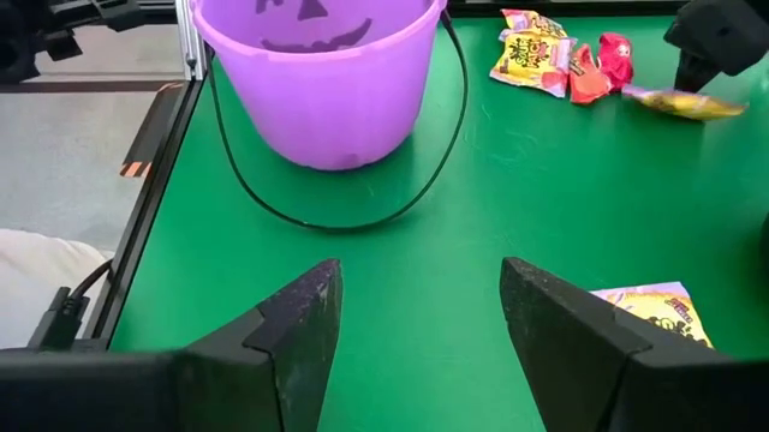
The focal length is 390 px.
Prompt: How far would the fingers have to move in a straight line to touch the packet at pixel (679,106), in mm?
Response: Approximately 382 millimetres.

